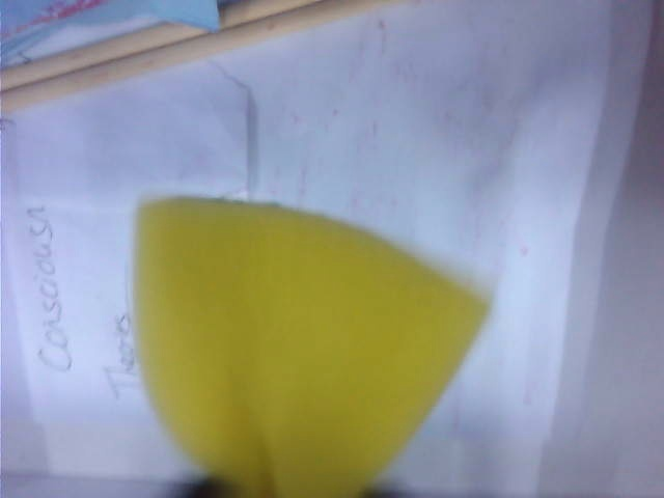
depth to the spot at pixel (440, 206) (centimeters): 15.9
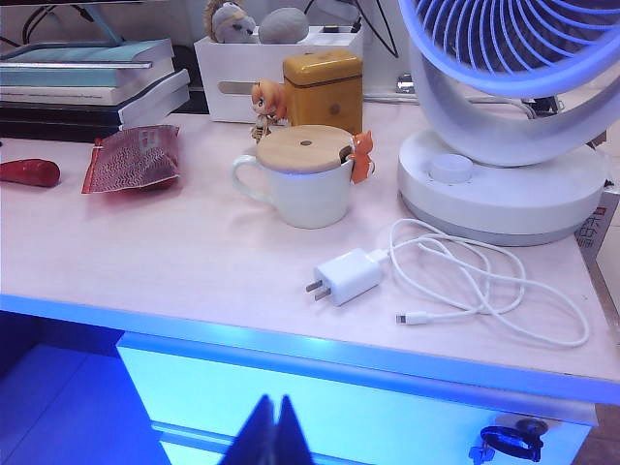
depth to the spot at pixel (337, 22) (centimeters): 75.8
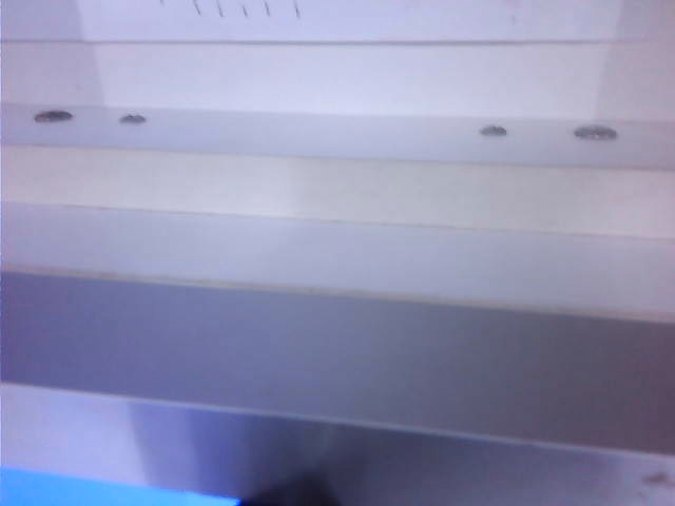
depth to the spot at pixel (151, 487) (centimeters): 8.0
